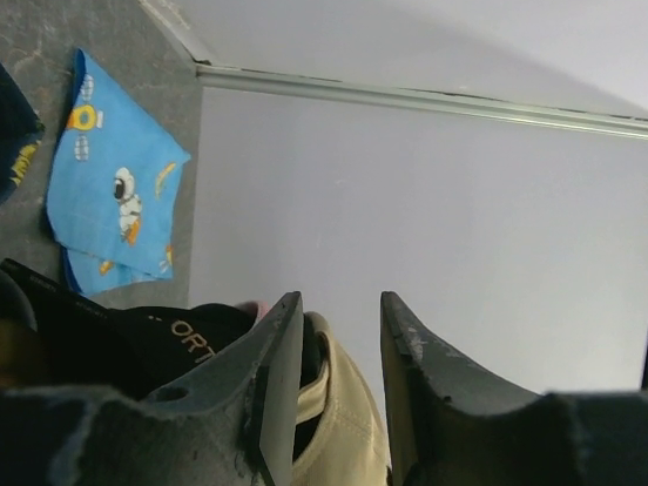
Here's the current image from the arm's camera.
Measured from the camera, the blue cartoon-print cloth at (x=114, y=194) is 44.9 centimetres away.
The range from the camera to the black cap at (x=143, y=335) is 22.6 centimetres.
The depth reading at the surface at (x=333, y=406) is 23.0 centimetres.
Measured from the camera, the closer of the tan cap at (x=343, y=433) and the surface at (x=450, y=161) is the tan cap at (x=343, y=433).
